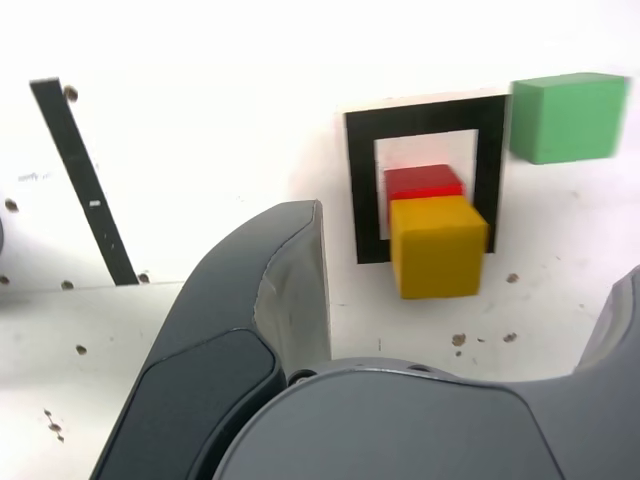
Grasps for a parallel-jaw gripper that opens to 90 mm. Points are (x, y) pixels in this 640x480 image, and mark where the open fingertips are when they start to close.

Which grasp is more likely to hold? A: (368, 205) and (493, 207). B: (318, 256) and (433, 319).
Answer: A

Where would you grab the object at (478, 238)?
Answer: [[371, 235], [487, 228]]

